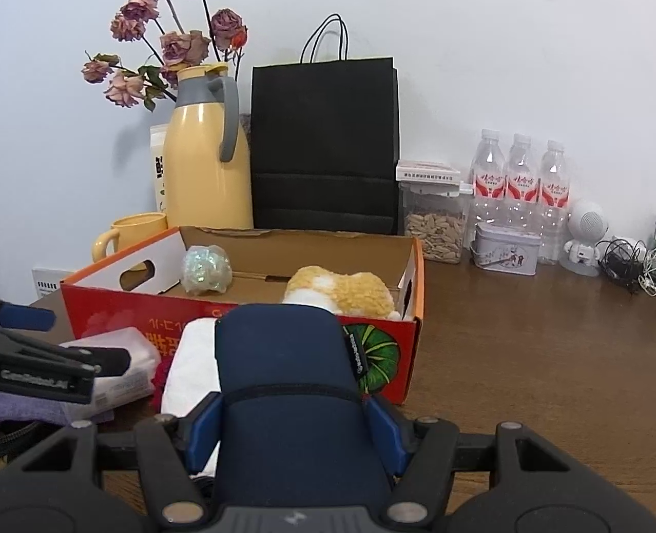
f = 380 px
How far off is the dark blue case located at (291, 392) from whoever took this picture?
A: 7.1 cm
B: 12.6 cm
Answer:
B
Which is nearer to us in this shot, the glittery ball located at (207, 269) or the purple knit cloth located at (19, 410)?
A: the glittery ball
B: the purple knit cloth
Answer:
B
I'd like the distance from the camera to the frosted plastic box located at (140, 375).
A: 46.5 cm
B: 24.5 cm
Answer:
B
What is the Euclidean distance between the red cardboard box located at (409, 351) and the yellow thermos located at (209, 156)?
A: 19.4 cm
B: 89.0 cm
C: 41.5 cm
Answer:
C
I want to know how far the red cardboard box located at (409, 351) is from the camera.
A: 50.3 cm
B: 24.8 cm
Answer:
B
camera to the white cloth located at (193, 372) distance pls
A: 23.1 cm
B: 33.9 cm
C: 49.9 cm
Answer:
A
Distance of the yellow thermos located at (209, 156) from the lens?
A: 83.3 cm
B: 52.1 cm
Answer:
B
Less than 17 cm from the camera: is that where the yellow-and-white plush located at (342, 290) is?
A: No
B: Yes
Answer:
A
